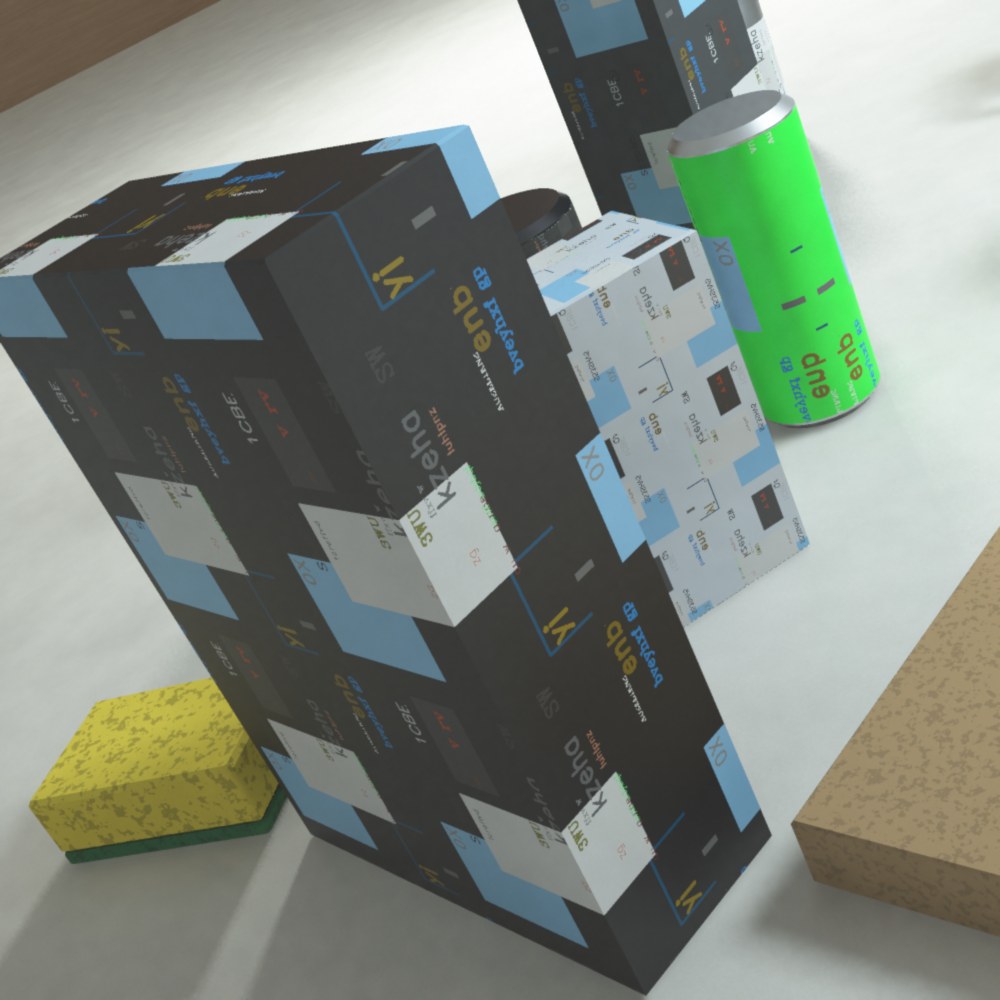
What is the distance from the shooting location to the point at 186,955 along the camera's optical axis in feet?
1.540

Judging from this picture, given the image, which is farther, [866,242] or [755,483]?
[866,242]

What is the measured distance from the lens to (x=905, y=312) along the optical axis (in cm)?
65.3

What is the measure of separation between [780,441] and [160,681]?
299 millimetres

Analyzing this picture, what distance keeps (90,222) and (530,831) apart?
20.7 centimetres

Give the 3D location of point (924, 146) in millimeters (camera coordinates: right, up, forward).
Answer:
(249, 207, 821)

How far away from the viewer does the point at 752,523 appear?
1.676 feet

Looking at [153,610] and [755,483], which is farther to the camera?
[153,610]

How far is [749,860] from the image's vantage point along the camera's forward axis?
40.1cm

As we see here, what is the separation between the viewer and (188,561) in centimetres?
41.2

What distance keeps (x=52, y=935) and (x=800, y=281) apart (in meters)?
0.378

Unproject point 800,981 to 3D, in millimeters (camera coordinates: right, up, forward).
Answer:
(78, -124, 362)

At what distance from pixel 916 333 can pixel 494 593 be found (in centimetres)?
37.1

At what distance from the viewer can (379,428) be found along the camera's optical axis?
0.301 metres

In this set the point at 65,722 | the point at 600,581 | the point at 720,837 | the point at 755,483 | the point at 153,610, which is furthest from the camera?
the point at 153,610

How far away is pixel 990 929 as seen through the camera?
0.349 meters

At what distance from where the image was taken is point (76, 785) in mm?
525

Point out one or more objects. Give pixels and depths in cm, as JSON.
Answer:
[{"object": "box", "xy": [395, 532], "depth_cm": 31.1}]
